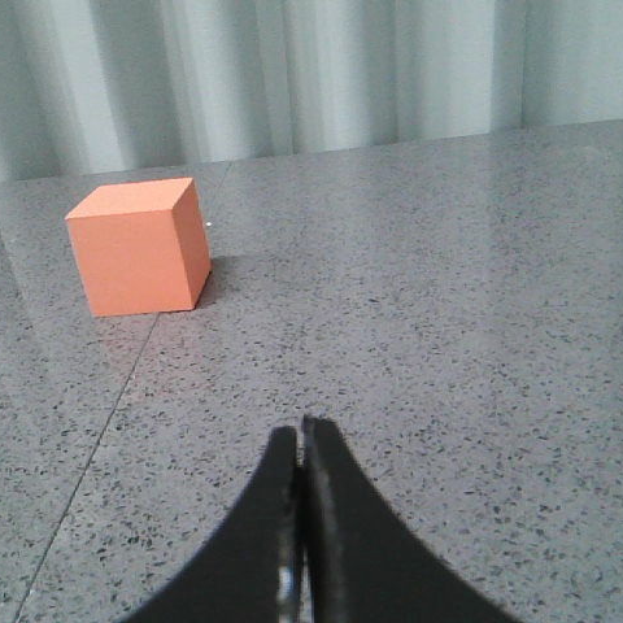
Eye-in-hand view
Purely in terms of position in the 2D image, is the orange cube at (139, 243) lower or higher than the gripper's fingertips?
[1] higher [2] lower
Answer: [1]
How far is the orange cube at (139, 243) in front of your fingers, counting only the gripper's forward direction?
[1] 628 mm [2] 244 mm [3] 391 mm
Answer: [2]
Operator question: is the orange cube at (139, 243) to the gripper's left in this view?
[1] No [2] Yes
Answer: [2]
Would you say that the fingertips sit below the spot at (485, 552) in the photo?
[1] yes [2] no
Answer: [2]
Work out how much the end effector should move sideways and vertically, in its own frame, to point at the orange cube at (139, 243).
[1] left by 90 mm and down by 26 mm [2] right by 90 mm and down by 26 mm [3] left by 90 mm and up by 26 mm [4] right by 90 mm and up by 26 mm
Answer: [1]
